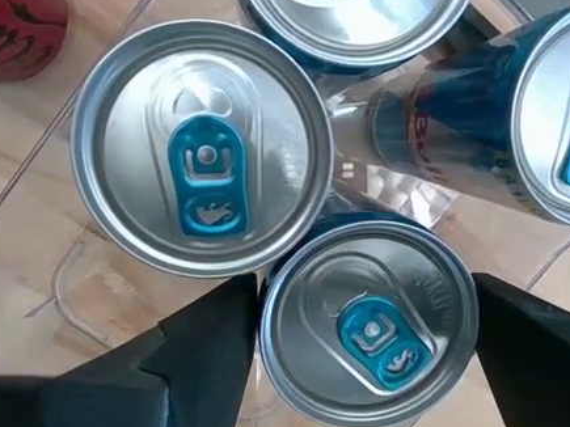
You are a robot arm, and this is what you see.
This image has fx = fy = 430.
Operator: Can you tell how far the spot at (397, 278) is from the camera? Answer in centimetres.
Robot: The camera is 9.5 cm from the spot at (397, 278).
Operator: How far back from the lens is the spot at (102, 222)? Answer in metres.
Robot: That's 0.088 m.
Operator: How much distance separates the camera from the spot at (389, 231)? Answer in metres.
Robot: That's 0.094 m.
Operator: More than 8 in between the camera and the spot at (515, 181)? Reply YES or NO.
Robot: NO
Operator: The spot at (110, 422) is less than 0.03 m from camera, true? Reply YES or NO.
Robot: NO
